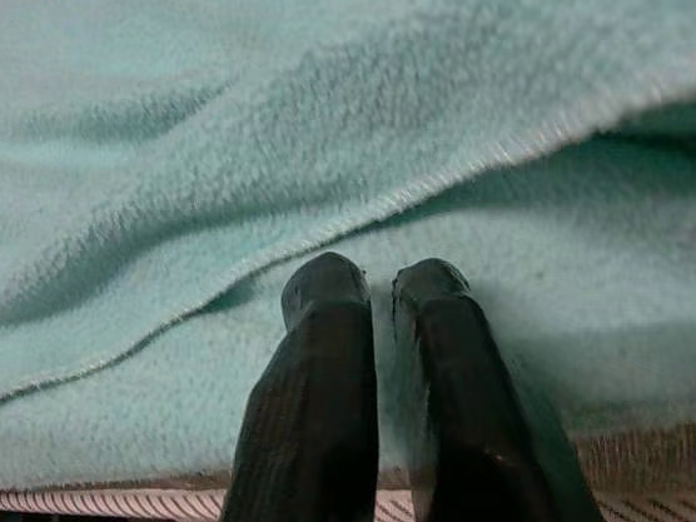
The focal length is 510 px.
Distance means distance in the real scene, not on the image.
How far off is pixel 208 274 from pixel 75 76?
0.330ft

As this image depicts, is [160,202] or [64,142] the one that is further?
[64,142]

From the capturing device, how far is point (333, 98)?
0.094 meters

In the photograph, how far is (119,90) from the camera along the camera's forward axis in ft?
0.498

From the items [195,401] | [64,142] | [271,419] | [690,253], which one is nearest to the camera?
[271,419]

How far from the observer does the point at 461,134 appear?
0.294 ft

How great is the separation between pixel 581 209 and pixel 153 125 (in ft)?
0.352

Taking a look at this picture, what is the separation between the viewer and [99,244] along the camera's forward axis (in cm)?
13.1

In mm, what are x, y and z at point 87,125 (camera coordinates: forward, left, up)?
(155, 80, 41)

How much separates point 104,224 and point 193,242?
0.027m

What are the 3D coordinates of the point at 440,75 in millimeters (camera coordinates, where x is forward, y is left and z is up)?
(85, -15, 31)

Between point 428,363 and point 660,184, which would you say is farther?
point 660,184

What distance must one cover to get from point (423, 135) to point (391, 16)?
0.021 m

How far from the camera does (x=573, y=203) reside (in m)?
0.096

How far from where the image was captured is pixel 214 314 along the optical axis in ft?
0.402

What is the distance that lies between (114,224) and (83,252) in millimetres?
13

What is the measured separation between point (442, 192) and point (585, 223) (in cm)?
2.8

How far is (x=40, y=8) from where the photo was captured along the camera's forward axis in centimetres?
20.1

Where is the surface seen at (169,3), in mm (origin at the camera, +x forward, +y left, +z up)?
(161, 57, 82)

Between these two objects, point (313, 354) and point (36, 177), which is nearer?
point (313, 354)

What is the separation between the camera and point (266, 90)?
0.324 feet

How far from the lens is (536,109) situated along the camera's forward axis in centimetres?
8.1

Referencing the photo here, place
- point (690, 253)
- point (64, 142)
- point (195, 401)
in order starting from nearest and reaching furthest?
point (690, 253), point (195, 401), point (64, 142)
